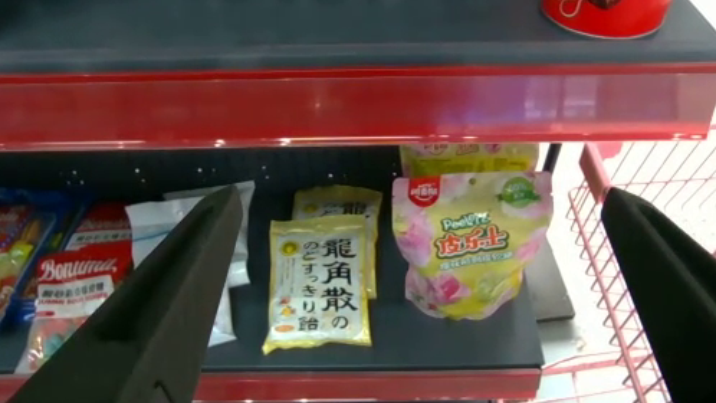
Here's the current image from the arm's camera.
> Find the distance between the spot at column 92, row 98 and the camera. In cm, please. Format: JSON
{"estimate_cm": 25.2}
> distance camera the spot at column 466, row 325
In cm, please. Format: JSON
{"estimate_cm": 62.7}
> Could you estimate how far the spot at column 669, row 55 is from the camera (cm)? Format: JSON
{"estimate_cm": 24.5}
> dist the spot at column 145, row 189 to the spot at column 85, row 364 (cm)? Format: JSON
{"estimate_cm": 75.8}
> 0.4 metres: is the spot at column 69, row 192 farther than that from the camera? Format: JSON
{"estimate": true}
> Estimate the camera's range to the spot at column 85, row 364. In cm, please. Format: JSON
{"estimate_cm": 7.1}
